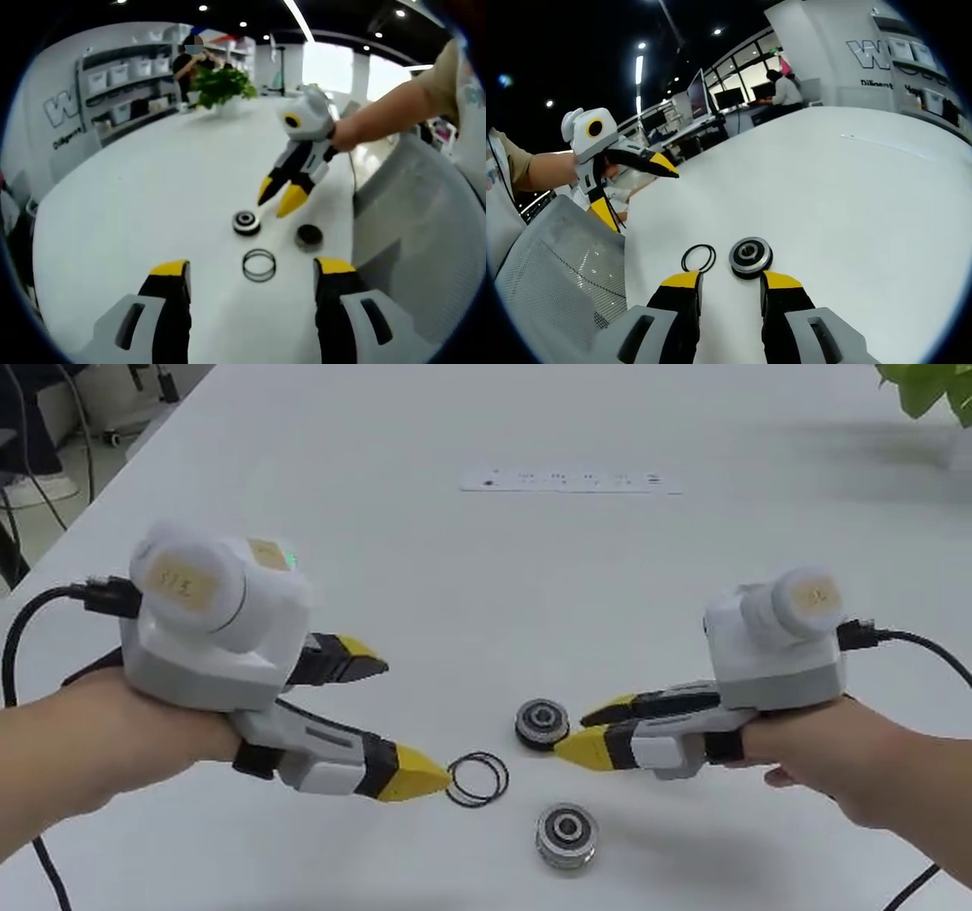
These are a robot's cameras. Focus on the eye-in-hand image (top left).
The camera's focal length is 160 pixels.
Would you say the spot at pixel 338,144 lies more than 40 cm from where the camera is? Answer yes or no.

no

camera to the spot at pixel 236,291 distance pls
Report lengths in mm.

about 169 mm

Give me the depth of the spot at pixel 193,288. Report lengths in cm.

about 16.9 cm

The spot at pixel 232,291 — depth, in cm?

about 16.9 cm

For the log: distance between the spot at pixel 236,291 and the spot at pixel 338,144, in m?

about 0.262 m

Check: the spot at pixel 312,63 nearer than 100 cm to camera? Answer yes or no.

no

